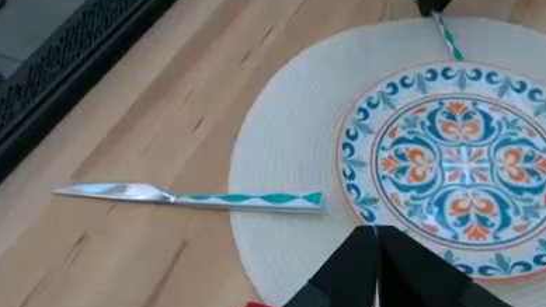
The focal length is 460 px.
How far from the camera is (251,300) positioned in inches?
12.49

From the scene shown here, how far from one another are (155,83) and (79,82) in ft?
0.236

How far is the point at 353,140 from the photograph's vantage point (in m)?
0.367

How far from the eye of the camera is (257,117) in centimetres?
41.8

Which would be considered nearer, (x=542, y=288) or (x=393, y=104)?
(x=542, y=288)

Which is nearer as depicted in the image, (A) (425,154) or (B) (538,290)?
(B) (538,290)

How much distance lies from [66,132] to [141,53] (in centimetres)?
11.4

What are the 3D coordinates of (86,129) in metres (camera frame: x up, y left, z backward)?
(0.022, 0.170, -0.448)

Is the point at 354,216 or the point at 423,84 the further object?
the point at 423,84

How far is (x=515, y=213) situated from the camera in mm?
311

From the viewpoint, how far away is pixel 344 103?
41.0cm

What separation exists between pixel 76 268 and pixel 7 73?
186.1cm

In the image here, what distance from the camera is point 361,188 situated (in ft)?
1.116

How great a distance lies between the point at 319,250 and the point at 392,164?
0.091 meters

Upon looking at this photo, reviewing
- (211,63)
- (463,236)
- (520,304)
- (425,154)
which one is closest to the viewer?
(520,304)

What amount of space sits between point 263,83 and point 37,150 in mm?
213

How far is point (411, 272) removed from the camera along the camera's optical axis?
0.076 m

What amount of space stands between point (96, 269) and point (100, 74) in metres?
0.219

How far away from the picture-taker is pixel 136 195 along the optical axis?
1.270ft

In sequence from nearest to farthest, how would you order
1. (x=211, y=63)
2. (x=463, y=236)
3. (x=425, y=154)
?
(x=463, y=236), (x=425, y=154), (x=211, y=63)

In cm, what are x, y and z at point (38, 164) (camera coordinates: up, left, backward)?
(-1.0, 20.4, -43.0)

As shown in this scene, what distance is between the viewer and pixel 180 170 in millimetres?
399

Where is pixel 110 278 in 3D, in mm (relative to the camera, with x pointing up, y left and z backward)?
(-92, 118, -348)
